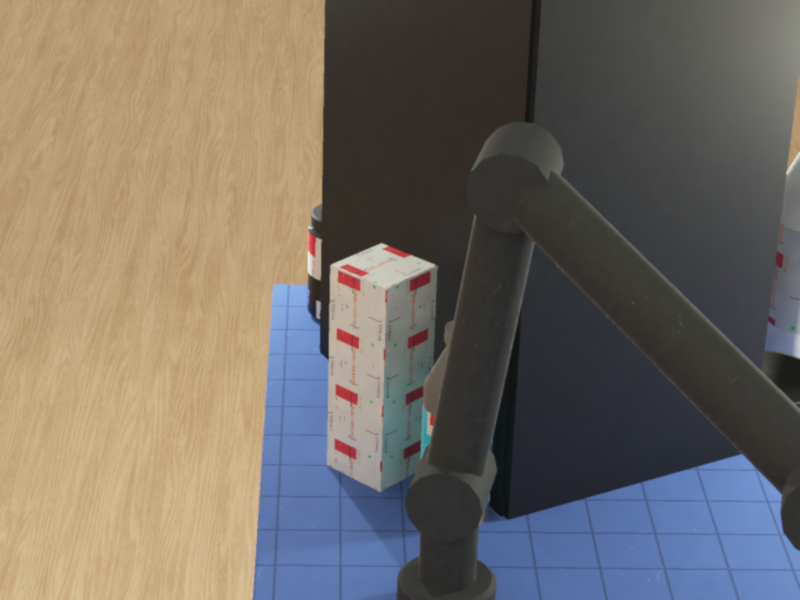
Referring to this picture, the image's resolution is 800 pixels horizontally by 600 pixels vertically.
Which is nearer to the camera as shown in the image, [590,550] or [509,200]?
[509,200]

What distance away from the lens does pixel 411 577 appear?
1.593 metres

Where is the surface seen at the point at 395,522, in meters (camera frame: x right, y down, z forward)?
(-0.004, 0.194, 1.731)

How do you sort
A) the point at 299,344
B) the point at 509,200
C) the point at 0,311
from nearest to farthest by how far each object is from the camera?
the point at 509,200, the point at 299,344, the point at 0,311

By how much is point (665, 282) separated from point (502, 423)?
1.302 feet

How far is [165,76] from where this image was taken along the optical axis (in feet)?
15.157

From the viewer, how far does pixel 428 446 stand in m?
1.581

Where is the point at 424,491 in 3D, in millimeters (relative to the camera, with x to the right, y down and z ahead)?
(19, 148, 1528)

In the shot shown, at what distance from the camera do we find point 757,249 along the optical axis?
1.759m

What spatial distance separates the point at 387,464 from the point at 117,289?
1896 mm

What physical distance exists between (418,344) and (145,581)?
1.132 meters

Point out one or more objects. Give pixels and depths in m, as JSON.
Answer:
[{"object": "box", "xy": [379, 363], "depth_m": 1.722}]

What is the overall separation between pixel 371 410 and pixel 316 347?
288 mm

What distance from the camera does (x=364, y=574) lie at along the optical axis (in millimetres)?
1657

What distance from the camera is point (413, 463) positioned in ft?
5.904

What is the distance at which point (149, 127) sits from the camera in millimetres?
4322

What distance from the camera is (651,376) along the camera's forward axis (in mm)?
1757

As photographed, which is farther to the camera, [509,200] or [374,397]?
[374,397]
